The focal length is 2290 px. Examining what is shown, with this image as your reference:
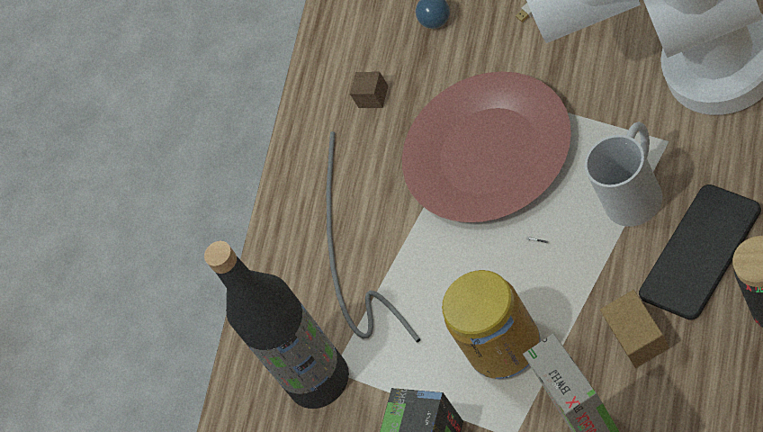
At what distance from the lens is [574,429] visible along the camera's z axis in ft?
7.716

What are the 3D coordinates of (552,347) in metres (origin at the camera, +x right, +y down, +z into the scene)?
(0.176, 0.136, 2.359)

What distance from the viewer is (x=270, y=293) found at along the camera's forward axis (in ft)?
8.095

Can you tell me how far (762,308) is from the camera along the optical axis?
243.6 cm

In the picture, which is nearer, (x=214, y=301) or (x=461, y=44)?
(x=461, y=44)

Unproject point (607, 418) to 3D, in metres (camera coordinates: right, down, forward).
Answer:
(0.234, 0.209, 2.360)

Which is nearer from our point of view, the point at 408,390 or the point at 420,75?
the point at 408,390

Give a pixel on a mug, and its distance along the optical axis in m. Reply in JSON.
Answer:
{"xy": [624, 177], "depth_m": 2.642}

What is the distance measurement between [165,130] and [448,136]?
142.2 cm

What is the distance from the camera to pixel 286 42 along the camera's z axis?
13.473 ft

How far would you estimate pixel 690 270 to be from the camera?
2547 mm

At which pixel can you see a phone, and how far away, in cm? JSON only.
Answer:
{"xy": [699, 251], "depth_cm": 255.5}

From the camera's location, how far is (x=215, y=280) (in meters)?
3.892

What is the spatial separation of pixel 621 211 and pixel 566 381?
1.039ft

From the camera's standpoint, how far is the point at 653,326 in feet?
8.196

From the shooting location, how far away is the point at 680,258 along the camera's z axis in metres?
2.559

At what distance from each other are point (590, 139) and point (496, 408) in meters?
0.354

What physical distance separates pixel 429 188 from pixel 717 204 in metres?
0.351

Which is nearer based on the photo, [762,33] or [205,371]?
[762,33]
